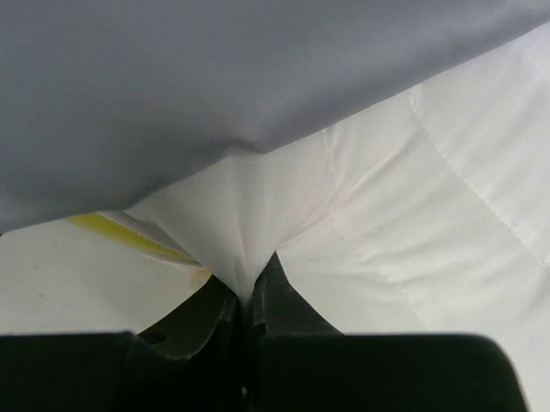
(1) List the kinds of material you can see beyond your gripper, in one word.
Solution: Fabric
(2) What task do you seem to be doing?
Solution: Gripping and handling soft bedding
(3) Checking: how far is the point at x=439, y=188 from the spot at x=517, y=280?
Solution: 0.083 meters.
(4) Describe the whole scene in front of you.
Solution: My dark gripper fingers are pinching a bunched-up fold of white cloth, with stitched seams visible on the white material to the right. A smooth grey cloth covers the upper part of the view. A strip of yellow shows at the left, between the grey cloth and a pale surface.
